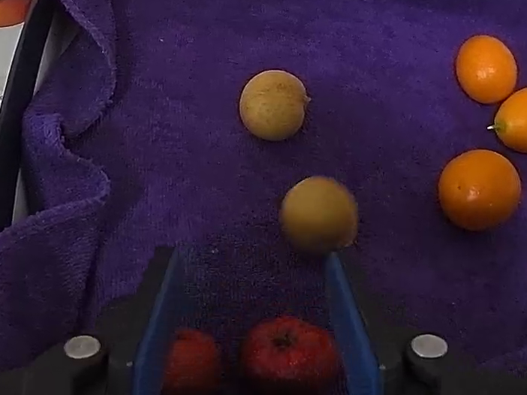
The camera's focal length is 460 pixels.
the small yellow-brown fruit at (272, 100), width Answer: The small yellow-brown fruit at (272, 100): about 0.9 inches.
Looking at this photo, what's the depth of the red fruit at (289, 357)? Answer: I'd estimate 4.3 inches.
what depth is the small yellow-brown fruit at (272, 100) at Answer: That's 6.5 inches.
